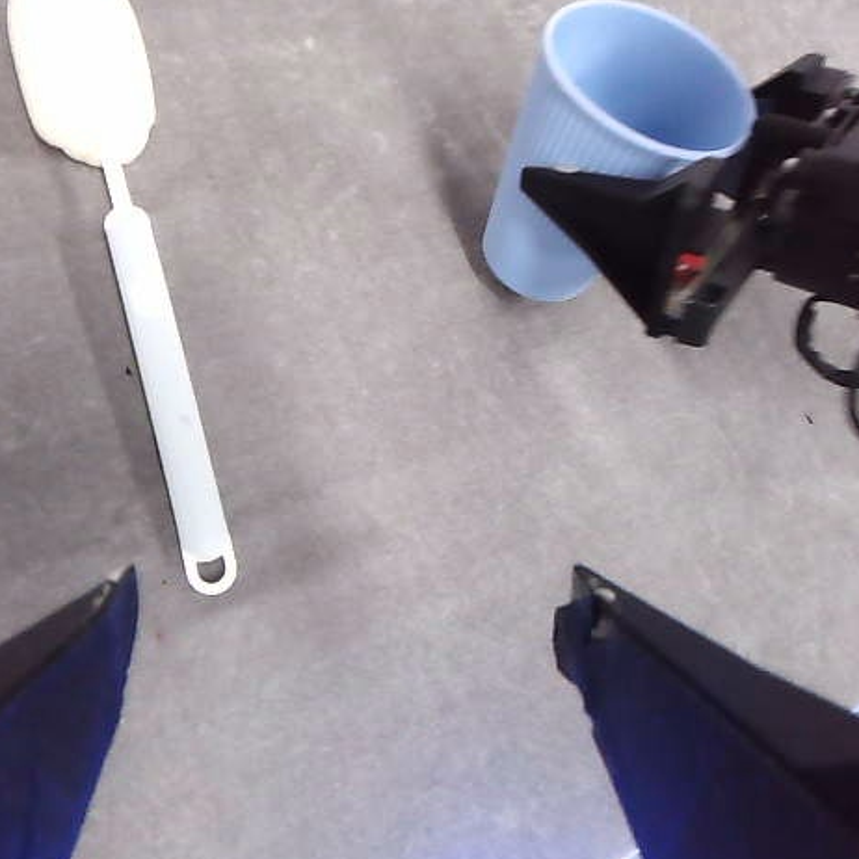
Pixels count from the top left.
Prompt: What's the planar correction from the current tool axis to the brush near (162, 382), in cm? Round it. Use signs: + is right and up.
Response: (-8, -3)

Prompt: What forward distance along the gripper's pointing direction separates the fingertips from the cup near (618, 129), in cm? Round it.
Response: 21

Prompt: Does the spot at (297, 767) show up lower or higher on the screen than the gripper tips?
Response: lower

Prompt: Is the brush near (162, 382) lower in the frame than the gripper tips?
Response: no

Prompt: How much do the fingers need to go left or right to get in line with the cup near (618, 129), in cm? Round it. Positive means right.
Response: 10

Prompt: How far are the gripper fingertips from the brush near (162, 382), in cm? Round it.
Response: 22

